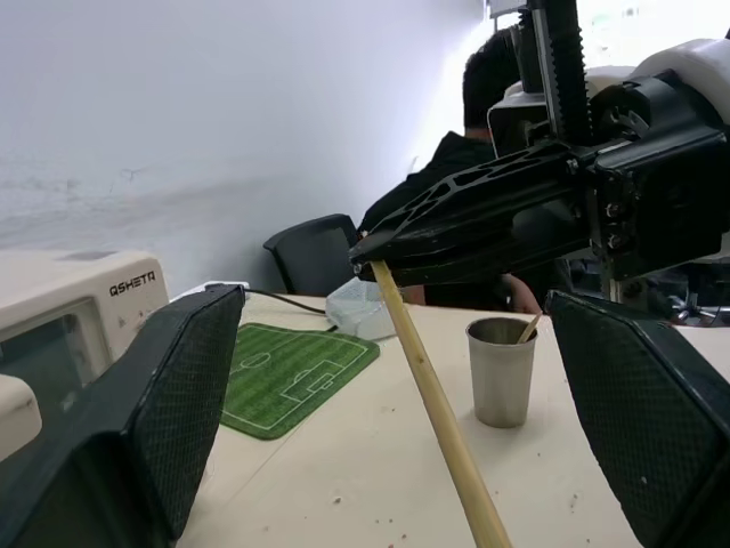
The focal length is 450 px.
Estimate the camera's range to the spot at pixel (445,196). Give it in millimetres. About 129 millimetres from the camera.
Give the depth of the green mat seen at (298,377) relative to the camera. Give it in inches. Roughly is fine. 20 inches.
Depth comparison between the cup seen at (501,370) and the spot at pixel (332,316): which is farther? That would be the spot at pixel (332,316).
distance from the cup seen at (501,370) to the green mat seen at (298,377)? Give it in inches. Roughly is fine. Around 9 inches, point to point.
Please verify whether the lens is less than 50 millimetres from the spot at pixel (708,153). no
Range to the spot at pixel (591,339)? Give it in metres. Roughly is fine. Estimated at 0.08 metres.
